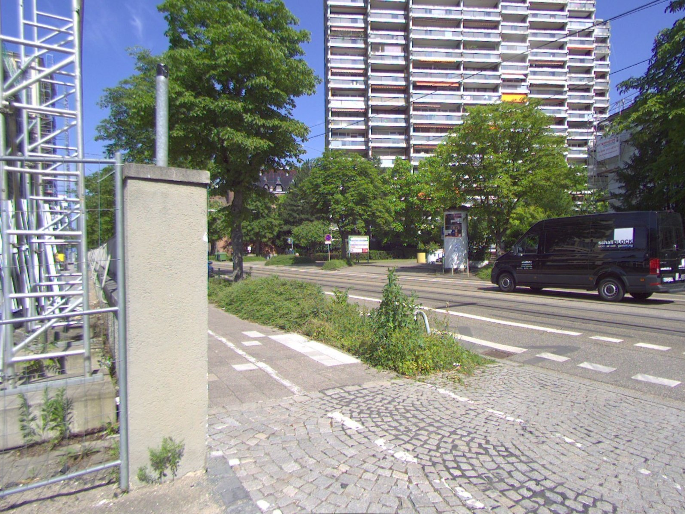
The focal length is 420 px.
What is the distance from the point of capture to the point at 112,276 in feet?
8.81

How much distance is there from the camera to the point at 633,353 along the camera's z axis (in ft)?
21.0

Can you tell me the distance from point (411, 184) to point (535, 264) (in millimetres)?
33239

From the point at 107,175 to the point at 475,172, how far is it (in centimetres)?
2382

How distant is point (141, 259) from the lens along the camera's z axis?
2.62m

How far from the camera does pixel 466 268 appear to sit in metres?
28.6

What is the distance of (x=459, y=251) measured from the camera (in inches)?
1067

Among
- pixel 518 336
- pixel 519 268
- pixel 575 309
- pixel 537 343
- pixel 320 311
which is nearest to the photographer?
pixel 537 343

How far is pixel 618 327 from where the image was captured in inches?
316

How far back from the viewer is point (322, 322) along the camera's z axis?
774 centimetres

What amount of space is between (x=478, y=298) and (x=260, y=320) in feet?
22.4

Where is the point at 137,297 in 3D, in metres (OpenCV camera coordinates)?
(-1.25, 0.23, 2.61)

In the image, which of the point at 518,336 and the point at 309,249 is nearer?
the point at 518,336

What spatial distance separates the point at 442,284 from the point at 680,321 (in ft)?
32.5

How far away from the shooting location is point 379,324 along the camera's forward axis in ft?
19.9

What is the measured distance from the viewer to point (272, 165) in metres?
14.1

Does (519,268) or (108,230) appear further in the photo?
(519,268)

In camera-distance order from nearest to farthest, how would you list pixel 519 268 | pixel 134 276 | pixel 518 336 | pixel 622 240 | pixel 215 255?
pixel 134 276
pixel 518 336
pixel 622 240
pixel 519 268
pixel 215 255

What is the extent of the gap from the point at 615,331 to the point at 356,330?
195 inches

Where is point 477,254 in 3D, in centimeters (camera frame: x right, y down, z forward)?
(1060, -22, 3288)

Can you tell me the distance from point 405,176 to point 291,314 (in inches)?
1615

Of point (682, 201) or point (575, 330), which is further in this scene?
point (682, 201)

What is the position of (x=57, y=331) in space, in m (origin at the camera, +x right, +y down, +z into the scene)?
(-4.08, 1.02, 6.13)
